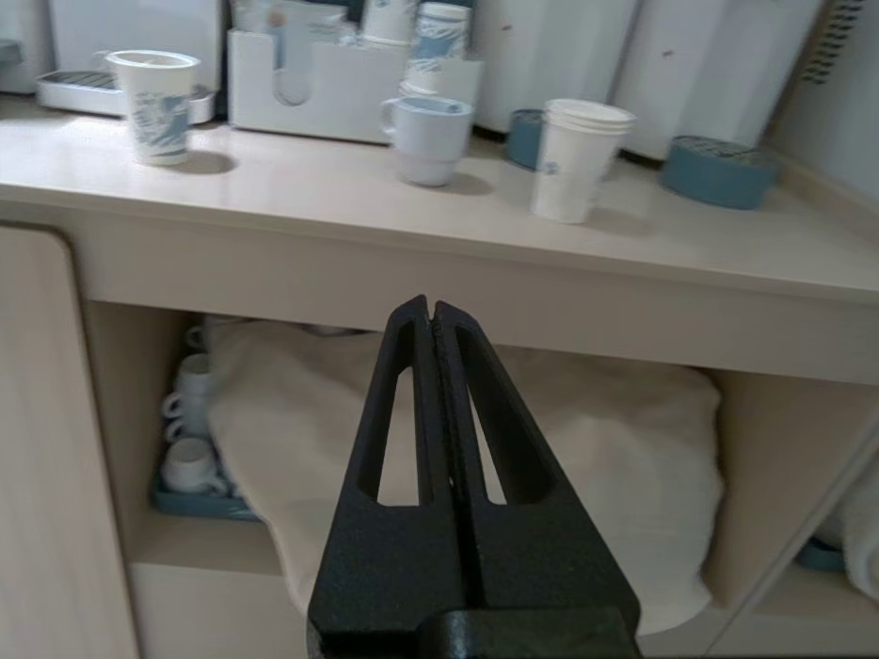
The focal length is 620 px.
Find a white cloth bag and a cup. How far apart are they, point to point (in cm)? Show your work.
White cloth bag: pixel (622, 410), depth: about 81.3 cm
Cup: pixel (425, 120), depth: about 58.5 cm
Gap across the image: about 41.0 cm
Depth gap = 81.3 - 58.5 = 22.8 cm
Total distance = sqrt(gap across the image^2 + depth gap^2) = sqrt(41.0^2 + 22.8^2) = 46.9 cm
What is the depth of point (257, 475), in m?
0.792
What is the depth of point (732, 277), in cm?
54.2
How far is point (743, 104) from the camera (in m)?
0.748
